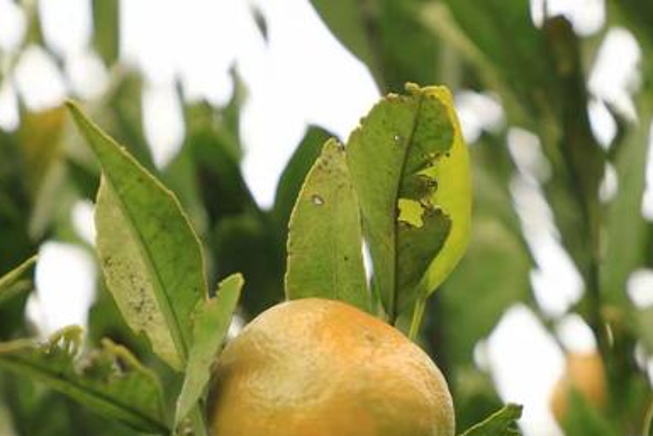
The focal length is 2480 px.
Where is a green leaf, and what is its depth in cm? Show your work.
Location: (145, 250)
Endpoints: (70, 104), (185, 362)
Apparent size = √((185 − 70)² + (362 − 104)²) = 282 px
Physical size ≈ 7.3 cm
Depth = focal length × physical size ÷ apparent size = 2480 × 7.3 ÷ 282 = 64.2 cm
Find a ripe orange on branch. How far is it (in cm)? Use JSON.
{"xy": [329, 416], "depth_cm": 60.7}
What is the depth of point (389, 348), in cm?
62.2
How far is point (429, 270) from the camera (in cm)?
69.1
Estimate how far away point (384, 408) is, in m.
0.610
